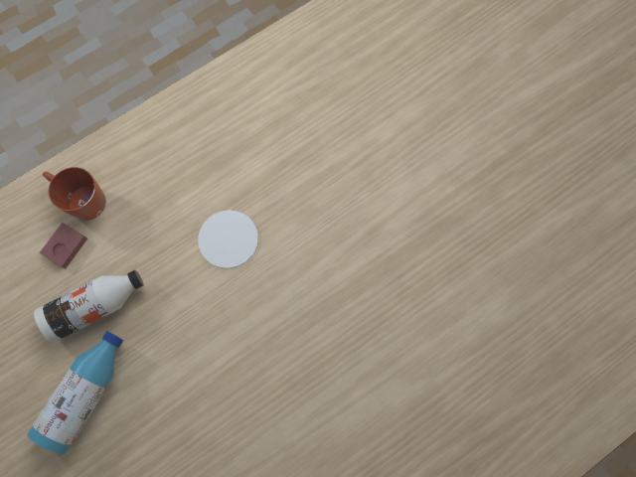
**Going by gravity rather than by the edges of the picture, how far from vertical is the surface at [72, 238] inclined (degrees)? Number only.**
90

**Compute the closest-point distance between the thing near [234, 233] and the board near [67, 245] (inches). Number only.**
7.5

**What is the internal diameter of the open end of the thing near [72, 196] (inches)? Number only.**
2.9

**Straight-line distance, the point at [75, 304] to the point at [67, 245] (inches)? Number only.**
4.9

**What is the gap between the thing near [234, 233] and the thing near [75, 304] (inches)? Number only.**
4.2

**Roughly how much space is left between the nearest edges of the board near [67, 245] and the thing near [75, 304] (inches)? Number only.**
2.2

